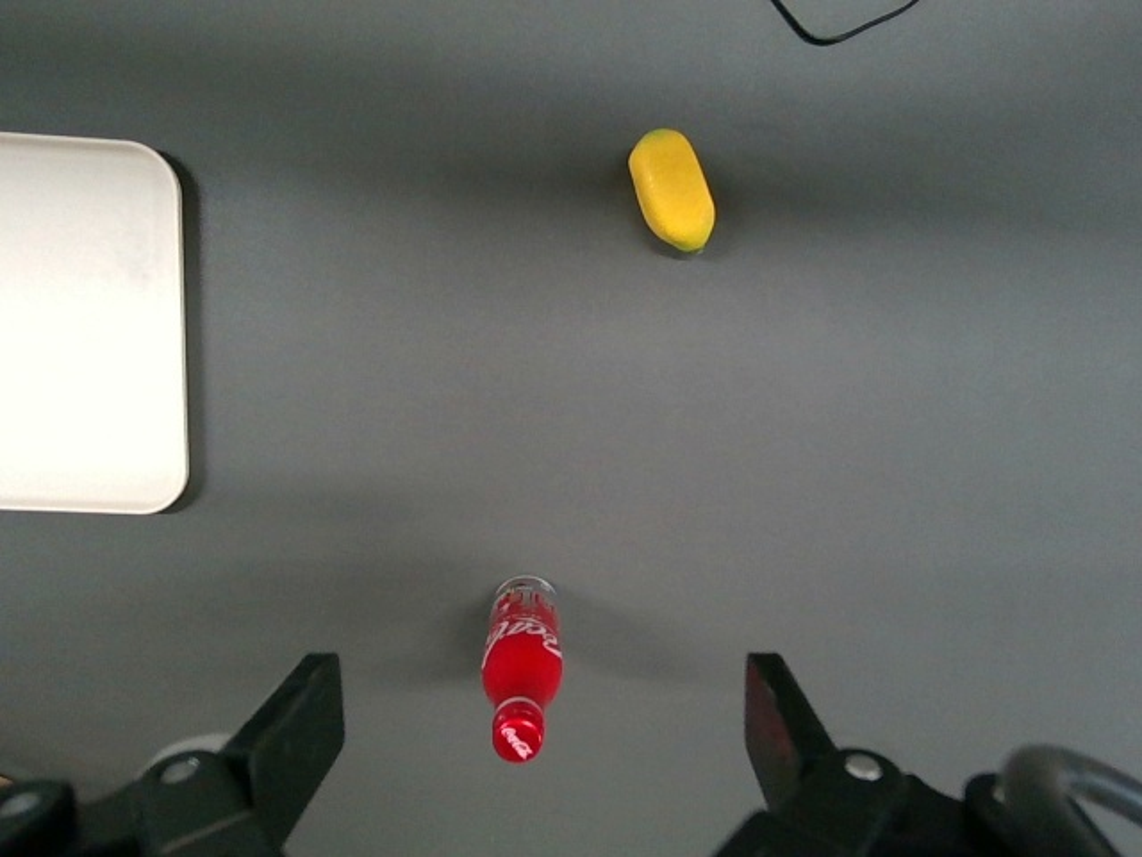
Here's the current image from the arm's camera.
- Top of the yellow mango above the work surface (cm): 6.7
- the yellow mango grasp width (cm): 4.5
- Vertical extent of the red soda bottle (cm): 18.2
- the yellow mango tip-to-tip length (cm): 8.3
